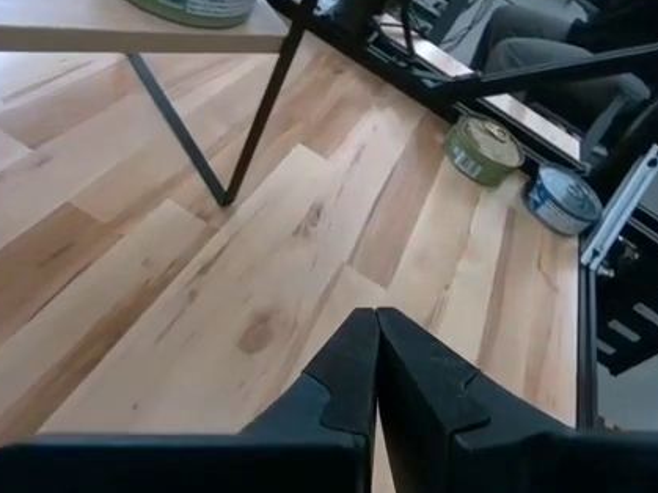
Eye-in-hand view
Could you check if the shelf seen at [18, 32] is closer to the camera than 0.4m?
Yes.
distance camera the spot at pixel [65, 165]
Round it. Reply in plain English.
Measured from the camera, the spot at pixel [65, 165] is 0.35m away.
is the camera less than 0.6m away from the spot at pixel [497, 299]
Yes.
Tell me the distance between the camera and the spot at pixel [311, 2]. Round it. Reply in plain English.
The spot at pixel [311, 2] appears at a camera distance of 0.27m.
Compared to the spot at pixel [5, 244], how much farther from the lens is the spot at pixel [652, 74]? Round it. Reply in plain English.
Behind the spot at pixel [5, 244], at a greater camera distance, sits the spot at pixel [652, 74], by 0.23m.
The spot at pixel [616, 412] is how far from the camera? Round it. Reply in plain English.
From the lens, the spot at pixel [616, 412] is about 1.77m away.
Report the point-to-point distance between the spot at pixel [5, 244] and the shelf seen at [18, 32]. Round it. Reply in plain English.
A straight line from the spot at pixel [5, 244] to the shelf seen at [18, 32] would be 0.14m long.
